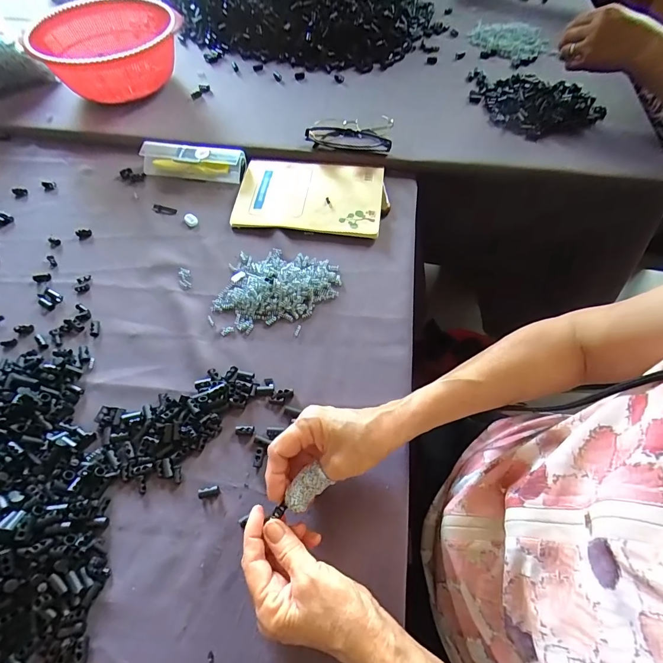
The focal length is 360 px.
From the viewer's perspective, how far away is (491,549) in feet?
1.052

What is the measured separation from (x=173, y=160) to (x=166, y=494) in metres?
0.467

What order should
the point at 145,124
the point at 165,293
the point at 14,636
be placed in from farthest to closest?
the point at 145,124 > the point at 165,293 > the point at 14,636

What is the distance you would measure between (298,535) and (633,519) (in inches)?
8.91

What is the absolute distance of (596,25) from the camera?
0.571 meters

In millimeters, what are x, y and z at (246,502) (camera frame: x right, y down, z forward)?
(-80, 161, 344)

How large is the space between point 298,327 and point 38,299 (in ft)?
1.099

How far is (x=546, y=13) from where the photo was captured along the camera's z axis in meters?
0.803

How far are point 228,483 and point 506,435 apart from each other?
1.003 feet

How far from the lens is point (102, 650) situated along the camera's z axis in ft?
0.968

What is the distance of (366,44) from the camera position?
0.703m

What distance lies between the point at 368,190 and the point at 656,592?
498 millimetres

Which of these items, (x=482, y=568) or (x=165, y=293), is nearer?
(x=482, y=568)

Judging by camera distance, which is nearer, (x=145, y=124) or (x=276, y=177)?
(x=276, y=177)

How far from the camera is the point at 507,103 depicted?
611mm

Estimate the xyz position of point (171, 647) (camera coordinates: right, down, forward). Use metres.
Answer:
(-0.129, 0.255, 0.294)

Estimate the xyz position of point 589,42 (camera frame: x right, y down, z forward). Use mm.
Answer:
(403, -450, 569)

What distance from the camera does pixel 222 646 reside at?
293mm

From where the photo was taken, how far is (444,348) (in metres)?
0.958

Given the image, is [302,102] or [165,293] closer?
[165,293]

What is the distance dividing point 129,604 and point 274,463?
176 mm

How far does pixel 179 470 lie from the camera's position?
35.6 centimetres

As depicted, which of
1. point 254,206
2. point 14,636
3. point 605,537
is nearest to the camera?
point 605,537
